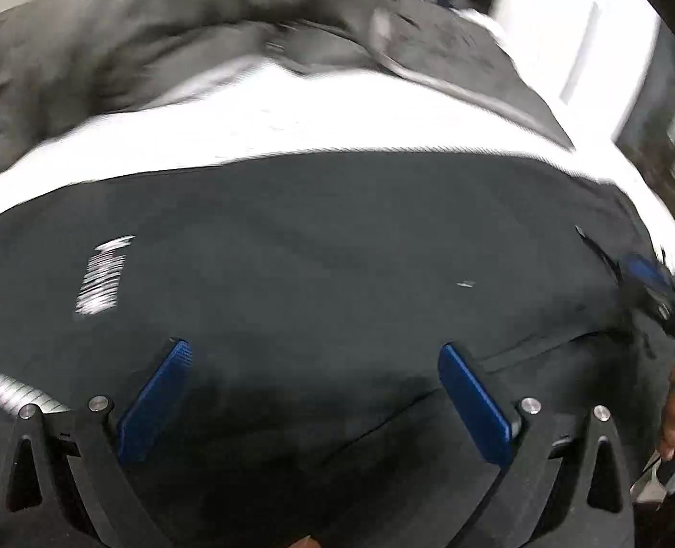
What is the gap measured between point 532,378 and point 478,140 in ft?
1.214

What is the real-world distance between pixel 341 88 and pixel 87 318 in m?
0.485

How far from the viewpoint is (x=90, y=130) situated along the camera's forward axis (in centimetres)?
30.3

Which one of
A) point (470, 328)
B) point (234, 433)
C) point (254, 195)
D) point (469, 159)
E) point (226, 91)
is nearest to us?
point (234, 433)

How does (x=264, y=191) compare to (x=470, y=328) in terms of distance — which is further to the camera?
(x=264, y=191)

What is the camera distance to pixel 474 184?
277 mm

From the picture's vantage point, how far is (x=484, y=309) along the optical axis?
7.50 inches

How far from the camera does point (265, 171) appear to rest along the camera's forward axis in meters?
0.258

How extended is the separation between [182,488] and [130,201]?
0.774 feet

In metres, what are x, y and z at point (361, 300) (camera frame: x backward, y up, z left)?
(-0.188, -0.017, -0.015)

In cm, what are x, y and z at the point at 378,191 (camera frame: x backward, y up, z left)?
(-25.4, 7.2, -3.6)

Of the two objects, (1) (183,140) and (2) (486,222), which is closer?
(2) (486,222)

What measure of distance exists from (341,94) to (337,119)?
0.313 feet

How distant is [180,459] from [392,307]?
0.150 m

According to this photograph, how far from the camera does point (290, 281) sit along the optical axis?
19.1cm

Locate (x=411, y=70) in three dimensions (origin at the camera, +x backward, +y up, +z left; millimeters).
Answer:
(-497, 416, -163)

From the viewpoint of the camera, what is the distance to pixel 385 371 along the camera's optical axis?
6.19 inches

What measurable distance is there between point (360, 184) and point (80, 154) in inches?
15.08

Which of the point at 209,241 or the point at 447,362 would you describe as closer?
the point at 447,362

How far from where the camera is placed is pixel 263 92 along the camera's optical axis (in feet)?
1.311

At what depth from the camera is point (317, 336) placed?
169 millimetres

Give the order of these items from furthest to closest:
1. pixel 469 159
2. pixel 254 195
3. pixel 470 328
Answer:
pixel 469 159, pixel 254 195, pixel 470 328

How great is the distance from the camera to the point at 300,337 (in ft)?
0.551
